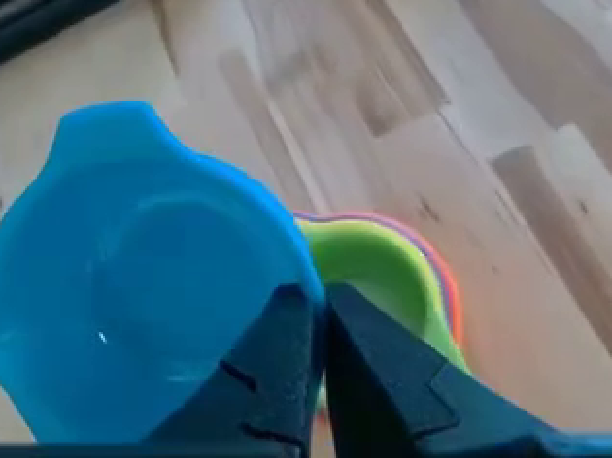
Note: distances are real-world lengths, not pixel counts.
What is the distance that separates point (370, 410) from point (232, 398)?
1.7cm

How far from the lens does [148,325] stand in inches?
4.85

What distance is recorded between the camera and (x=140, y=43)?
0.398 metres

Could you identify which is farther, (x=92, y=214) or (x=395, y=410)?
(x=92, y=214)

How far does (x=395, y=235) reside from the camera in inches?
9.79

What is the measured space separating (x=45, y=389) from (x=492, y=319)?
221 millimetres

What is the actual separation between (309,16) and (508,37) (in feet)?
0.373

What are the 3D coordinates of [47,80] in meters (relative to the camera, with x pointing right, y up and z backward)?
(-0.174, 0.100, -0.406)

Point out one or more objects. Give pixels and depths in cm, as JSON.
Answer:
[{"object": "teal cup", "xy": [135, 276], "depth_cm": 12.2}]

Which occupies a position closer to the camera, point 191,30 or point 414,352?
point 414,352

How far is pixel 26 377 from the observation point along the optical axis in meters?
0.116

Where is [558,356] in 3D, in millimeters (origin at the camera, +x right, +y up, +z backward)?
(108, -55, -283)

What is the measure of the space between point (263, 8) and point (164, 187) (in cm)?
29.9

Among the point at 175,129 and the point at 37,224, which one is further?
the point at 175,129

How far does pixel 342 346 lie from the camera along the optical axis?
0.278 ft

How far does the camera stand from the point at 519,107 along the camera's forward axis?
1.068 ft

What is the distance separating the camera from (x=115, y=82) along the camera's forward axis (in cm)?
39.2

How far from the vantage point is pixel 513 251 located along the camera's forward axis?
0.302 meters
